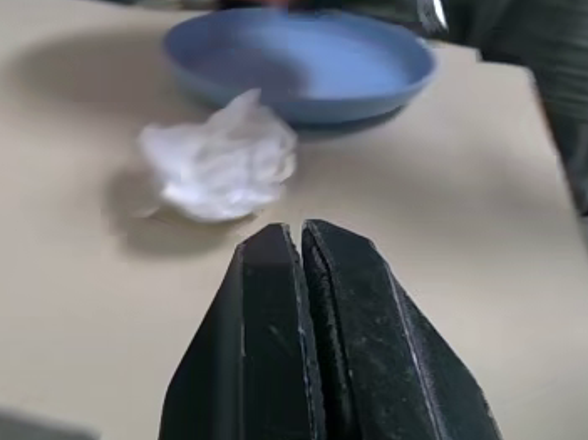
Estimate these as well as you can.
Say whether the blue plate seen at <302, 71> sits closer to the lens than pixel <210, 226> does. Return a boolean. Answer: False
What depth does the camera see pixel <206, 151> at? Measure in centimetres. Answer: The camera is 29.9 cm from pixel <206, 151>.
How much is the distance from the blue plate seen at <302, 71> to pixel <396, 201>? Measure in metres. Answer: Somewhere around 0.165 m.
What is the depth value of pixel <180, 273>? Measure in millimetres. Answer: Somewhere near 279 mm.
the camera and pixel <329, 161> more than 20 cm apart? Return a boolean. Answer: True
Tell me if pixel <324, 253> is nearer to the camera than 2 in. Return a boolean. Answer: False
